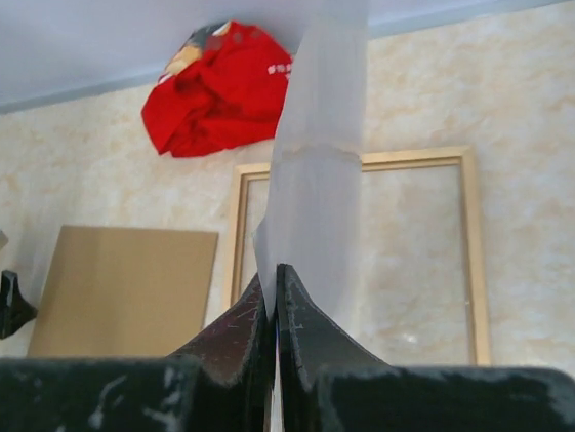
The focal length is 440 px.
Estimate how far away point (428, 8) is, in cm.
64.9
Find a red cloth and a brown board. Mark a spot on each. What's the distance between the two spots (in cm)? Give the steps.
Red cloth: pixel (210, 113), depth ≈ 67.9 cm
Brown board: pixel (123, 303), depth ≈ 67.6 cm
Gap in the image plane ≈ 31.9 cm
Depth gap = 67.9 - 67.6 = 0.3 cm
Total distance = √(gap in the image plane² + depth gap²) = √(31.9² + 0.3²) = 31.9 cm
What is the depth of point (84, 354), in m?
0.67
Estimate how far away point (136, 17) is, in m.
0.69
